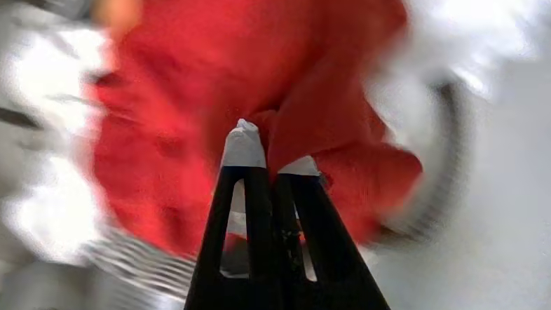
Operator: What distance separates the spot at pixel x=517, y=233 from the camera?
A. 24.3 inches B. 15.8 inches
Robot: A.
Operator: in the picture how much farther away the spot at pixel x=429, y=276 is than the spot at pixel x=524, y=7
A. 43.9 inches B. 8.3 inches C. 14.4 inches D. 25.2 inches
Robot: C.
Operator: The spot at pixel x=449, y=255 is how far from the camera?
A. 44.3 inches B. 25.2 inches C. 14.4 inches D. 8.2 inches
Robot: B.
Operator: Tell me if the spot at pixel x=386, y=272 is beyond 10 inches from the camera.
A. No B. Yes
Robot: B.
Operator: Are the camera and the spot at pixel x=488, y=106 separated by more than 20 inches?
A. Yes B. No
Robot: A.
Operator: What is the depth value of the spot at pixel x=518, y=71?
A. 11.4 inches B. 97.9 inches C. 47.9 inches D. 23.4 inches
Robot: D.
